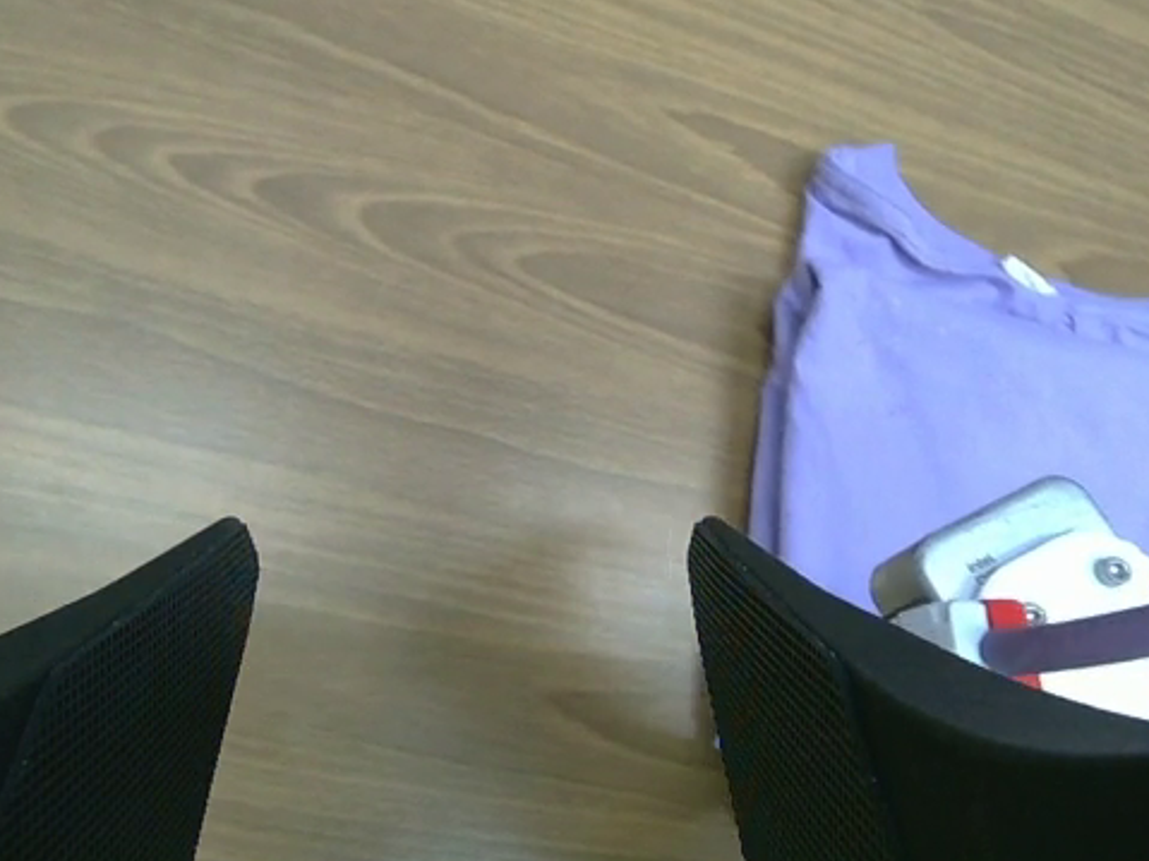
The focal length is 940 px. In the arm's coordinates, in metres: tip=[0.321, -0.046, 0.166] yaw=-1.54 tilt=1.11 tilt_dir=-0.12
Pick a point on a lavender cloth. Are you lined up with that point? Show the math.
Lavender cloth: at (939, 382)
Where the gripper would land if lowered straight down: (344, 573)
Error right in the picture ≈ 0.224 m
Error up in the picture ≈ 0.074 m
Picture right, in the arm's axes = (cos(yaw), sin(yaw)) = (cos(-1.54), sin(-1.54)) = (0.031, -1.000)
Picture up, in the arm's axes = (-sin(yaw), cos(yaw)) = (1.000, 0.031)
Move = error right × picture right + error up × picture up = 0.224 × (0.031, -1.000) + 0.074 × (1.000, 0.031) = (0.081, -0.222) m
New position = tip + move = (0.321, -0.046) + (0.081, -0.222) = (0.402, -0.268) m
Length of the move = √(0.081² + (-0.222)²) = 0.236 m
Lined up (within 0.02 m)? 0.236 ≥ 0.02, so no
